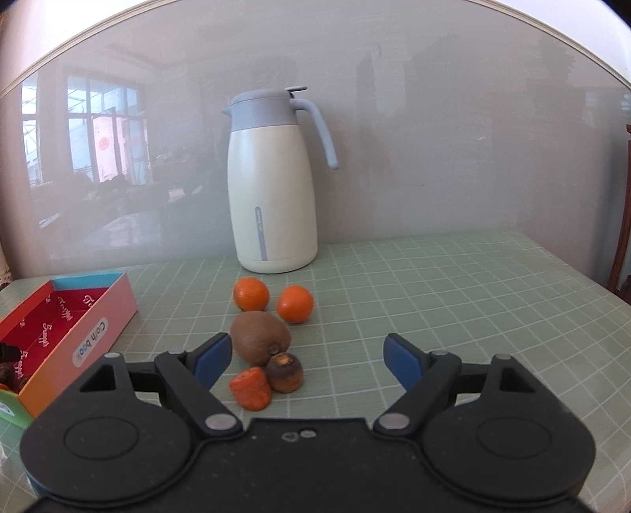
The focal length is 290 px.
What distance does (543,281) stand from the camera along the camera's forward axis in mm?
330

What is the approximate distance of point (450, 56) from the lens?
1.341ft

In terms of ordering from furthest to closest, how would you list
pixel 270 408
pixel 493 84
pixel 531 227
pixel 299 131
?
pixel 531 227 → pixel 493 84 → pixel 299 131 → pixel 270 408

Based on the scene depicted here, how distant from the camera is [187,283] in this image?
422 millimetres

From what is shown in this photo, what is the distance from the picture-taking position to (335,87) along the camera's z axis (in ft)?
1.435

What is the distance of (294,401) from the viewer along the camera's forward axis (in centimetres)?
21.4

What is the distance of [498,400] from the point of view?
0.188 feet

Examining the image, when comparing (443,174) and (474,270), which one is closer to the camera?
(474,270)

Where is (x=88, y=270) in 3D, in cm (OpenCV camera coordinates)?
(-50.8, 0.5, 53.7)

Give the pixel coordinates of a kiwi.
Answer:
(259, 336)

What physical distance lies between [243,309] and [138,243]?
354mm

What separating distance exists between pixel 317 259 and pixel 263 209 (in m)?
0.125

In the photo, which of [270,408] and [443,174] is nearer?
[270,408]

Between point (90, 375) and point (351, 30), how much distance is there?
57.8 cm

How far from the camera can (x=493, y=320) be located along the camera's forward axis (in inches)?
10.87

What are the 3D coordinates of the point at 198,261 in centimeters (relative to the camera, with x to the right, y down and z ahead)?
(-19.7, -1.3, 49.5)

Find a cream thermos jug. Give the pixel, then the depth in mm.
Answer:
(274, 197), 385 mm

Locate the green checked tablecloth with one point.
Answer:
[454,300]

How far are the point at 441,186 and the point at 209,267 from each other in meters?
0.450

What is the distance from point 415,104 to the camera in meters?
0.450
